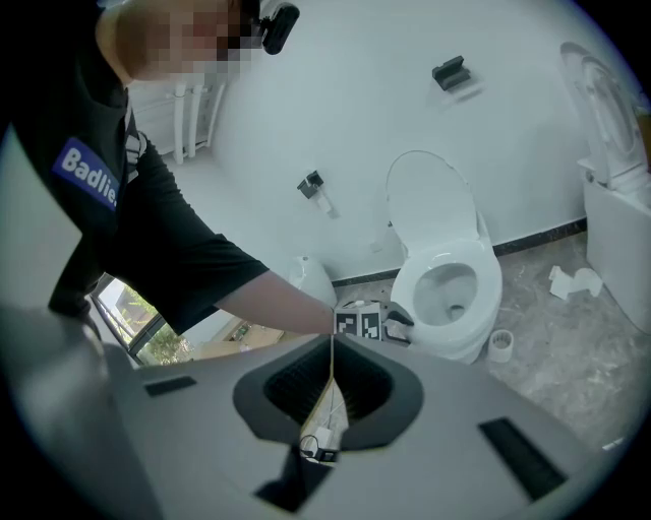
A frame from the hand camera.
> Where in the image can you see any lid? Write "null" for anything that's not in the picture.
x=430, y=202
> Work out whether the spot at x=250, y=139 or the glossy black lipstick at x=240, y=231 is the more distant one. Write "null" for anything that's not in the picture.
null
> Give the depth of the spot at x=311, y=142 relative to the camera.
I'd estimate 92.3 cm.
